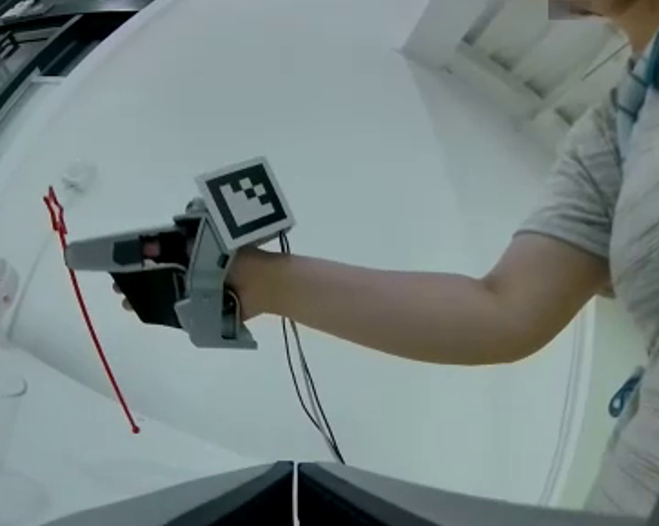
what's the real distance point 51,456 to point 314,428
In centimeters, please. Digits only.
58.3

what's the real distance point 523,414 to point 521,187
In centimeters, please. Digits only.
94.8

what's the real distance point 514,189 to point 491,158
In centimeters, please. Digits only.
16.4

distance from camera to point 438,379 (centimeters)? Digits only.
73.1

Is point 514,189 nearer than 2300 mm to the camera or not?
Yes.

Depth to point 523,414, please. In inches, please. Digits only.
31.4

